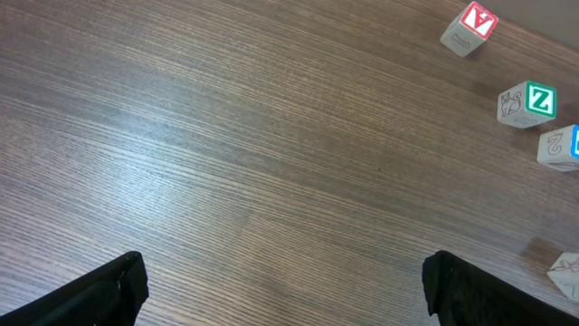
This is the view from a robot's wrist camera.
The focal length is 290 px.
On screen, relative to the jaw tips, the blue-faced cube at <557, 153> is higher.
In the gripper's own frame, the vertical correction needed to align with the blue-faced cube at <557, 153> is 3.4 centimetres down.
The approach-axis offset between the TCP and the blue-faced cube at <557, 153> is 16.7 centimetres.
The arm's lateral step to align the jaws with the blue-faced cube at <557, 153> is 23.9 centimetres to the right.
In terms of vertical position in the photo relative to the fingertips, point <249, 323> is further down.
